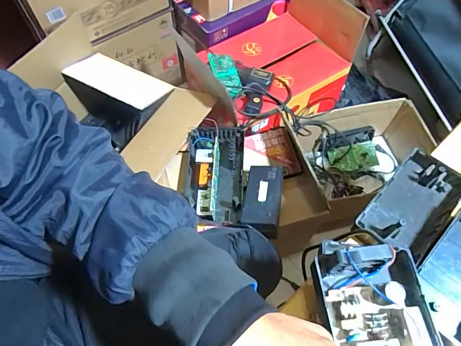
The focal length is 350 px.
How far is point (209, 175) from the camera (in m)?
0.715
